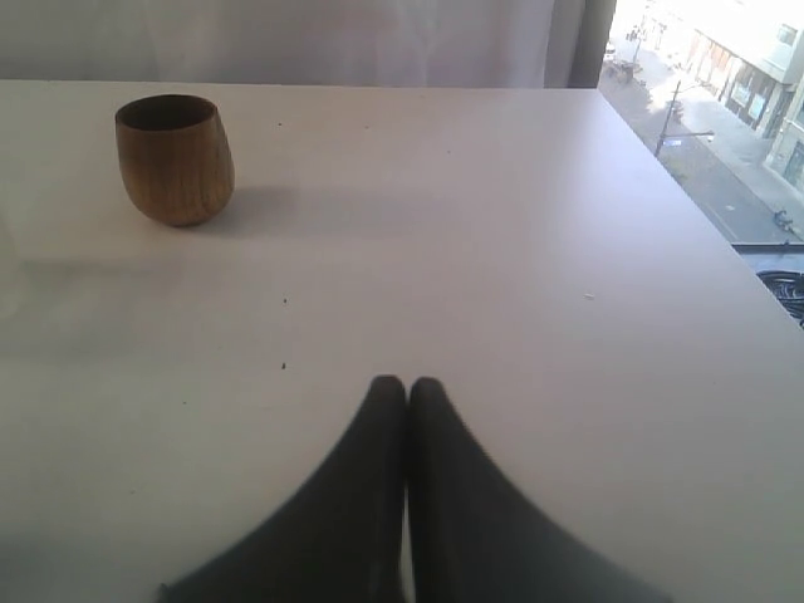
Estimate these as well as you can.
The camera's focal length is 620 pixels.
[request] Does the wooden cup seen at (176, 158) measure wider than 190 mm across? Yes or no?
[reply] No
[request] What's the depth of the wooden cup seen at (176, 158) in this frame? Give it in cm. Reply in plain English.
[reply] The distance from the camera to the wooden cup seen at (176, 158) is 41.7 cm.
